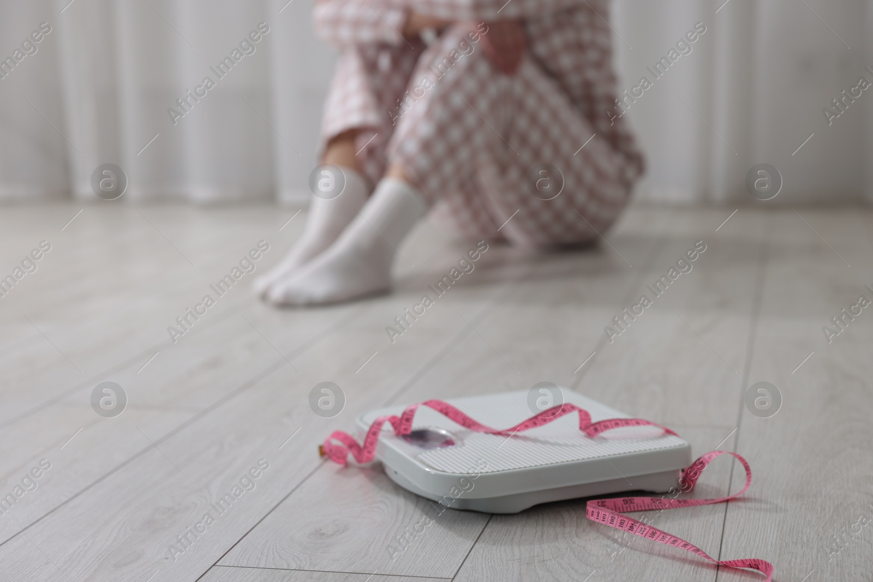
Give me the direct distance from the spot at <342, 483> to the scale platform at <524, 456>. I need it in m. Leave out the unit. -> 0.2
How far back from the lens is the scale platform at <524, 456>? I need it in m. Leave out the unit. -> 1.4
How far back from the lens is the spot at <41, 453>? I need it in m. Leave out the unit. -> 1.5
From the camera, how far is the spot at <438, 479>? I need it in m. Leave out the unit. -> 1.3
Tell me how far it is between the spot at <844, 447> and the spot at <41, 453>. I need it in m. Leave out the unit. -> 0.8
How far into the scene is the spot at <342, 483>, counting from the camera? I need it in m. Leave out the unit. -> 1.4
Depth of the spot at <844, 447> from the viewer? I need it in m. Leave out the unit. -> 1.5
